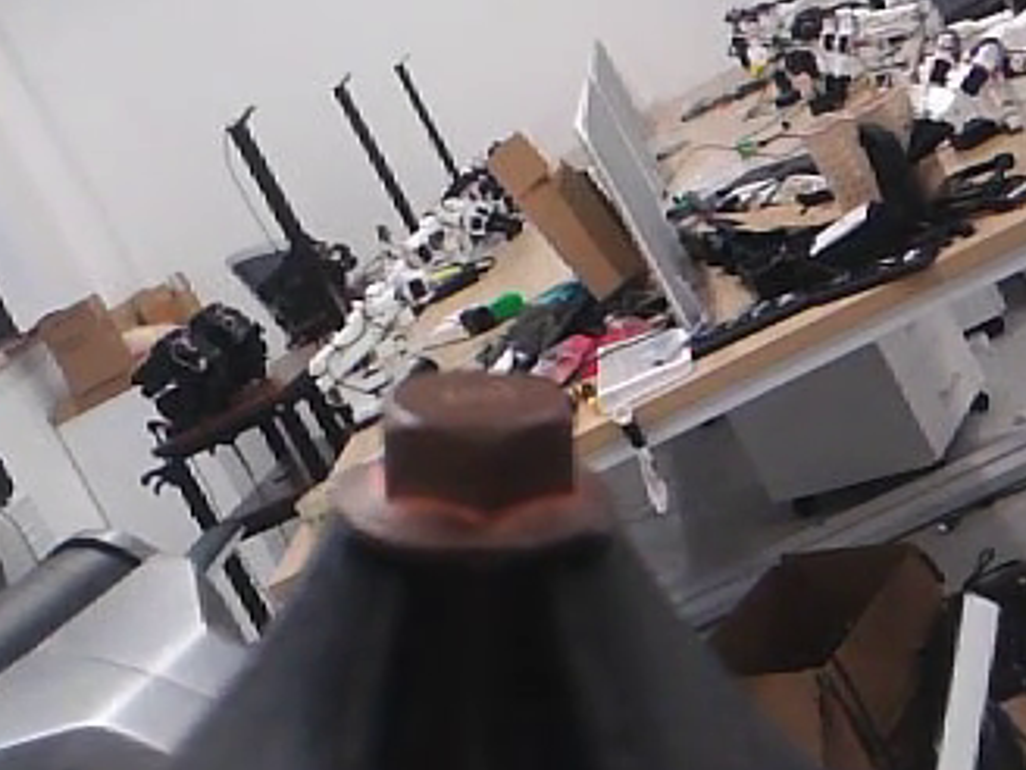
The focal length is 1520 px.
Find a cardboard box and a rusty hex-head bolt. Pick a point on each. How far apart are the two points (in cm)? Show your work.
Cardboard box: pixel (558, 195), depth ~ 227.1 cm
Rusty hex-head bolt: pixel (480, 442), depth ~ 10.7 cm
Gap in the image plane ~ 13.8 cm
Depth gap = 227.1 - 10.7 = 216.4 cm
Straight-line distance = sqrt(gap in the image plane**2 + depth gap**2) = sqrt(13.8**2 + 216.4**2) = 216.8 cm
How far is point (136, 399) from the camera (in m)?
4.725
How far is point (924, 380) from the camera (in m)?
3.118
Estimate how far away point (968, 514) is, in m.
2.884
